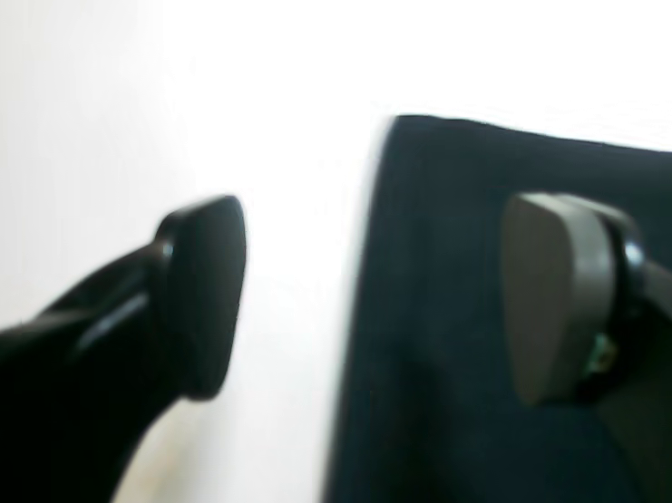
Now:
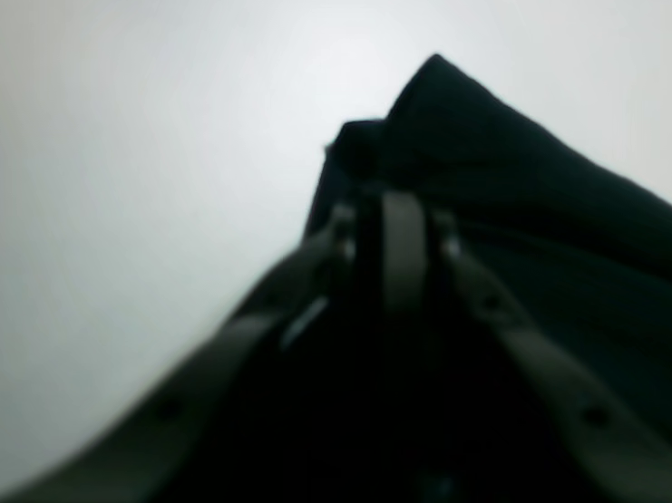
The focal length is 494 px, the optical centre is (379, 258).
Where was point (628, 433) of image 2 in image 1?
on the gripper
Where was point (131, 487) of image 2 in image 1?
on the gripper
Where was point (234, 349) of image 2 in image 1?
on the gripper
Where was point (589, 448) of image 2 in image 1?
on the gripper
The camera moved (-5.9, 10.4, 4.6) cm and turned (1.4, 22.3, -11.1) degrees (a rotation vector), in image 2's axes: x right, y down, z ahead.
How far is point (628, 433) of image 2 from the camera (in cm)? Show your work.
In image 1: it moves with the camera, so can't triangulate
Depth ≈ 6.2 cm
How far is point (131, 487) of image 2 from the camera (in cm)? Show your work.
In image 1: it moves with the camera, so can't triangulate
Depth ≈ 5.2 cm
